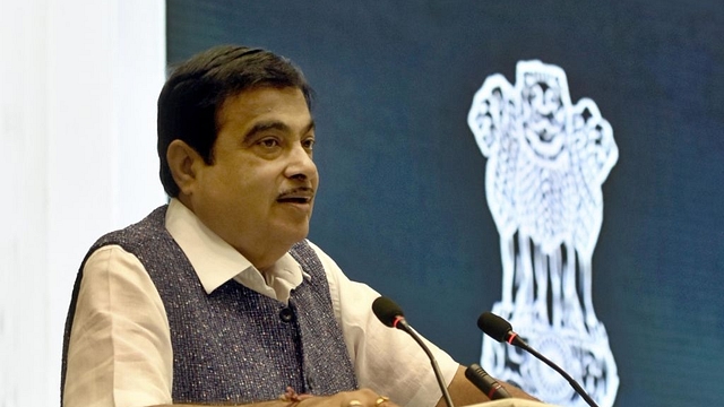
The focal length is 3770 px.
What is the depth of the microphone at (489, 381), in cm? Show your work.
Edges: (468, 365), (505, 398)
Actual size across the line of sight: about 5.2 cm
Size in pixels = sqrt((505 - 468)^2 + (398 - 365)^2) = 50 px
Distance from the camera = focal length * actual size / size in pixels = 3770 * 5.2 / 50 = 392.1 cm
